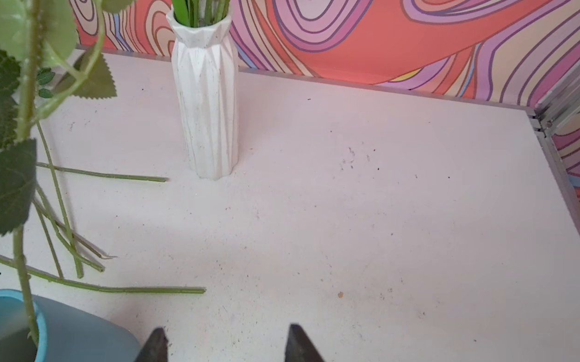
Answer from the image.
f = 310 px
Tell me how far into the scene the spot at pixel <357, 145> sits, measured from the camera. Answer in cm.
56.6 cm
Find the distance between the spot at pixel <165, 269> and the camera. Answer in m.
0.402 m
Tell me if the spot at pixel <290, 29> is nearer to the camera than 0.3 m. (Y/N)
N
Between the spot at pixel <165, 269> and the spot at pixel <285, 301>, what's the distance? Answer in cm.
16.4 cm
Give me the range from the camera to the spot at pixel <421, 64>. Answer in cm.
64.2 cm
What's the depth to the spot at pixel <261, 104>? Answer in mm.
590 mm
